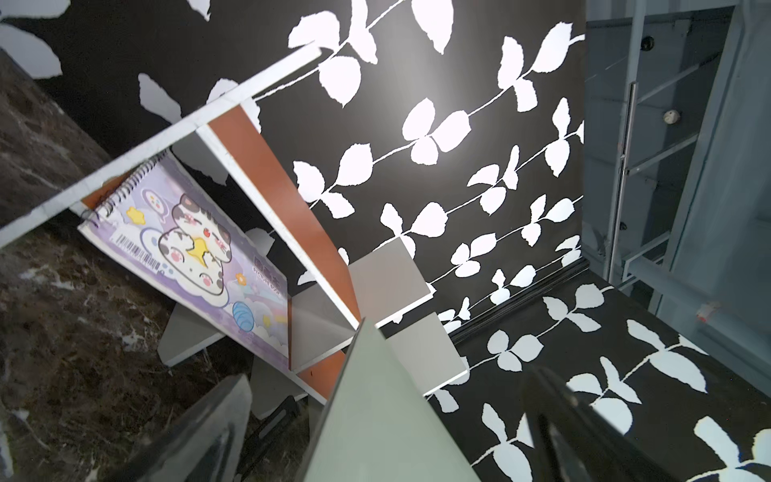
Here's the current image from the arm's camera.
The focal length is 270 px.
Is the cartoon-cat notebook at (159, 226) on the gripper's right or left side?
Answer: Easy: left.
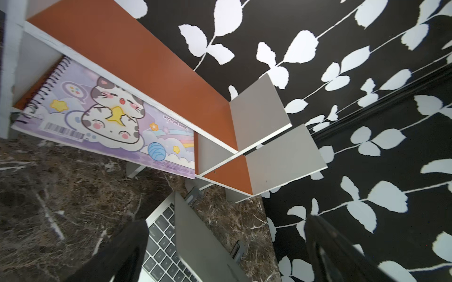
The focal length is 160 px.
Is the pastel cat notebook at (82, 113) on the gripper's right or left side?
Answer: Easy: left.
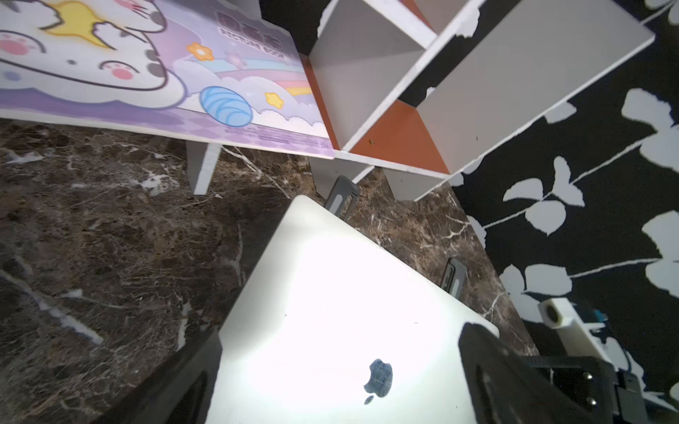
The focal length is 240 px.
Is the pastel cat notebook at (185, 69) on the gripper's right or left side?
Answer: Easy: left.
